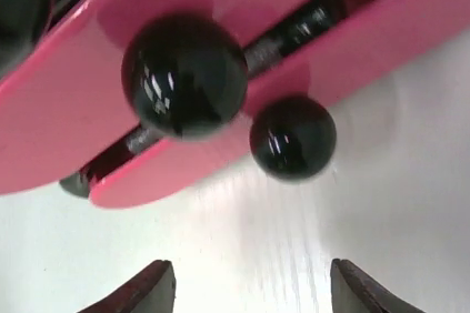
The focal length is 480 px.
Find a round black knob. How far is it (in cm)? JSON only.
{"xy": [182, 60], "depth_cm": 10.5}
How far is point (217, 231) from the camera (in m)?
0.224
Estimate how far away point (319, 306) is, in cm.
20.0
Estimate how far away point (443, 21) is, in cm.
15.1
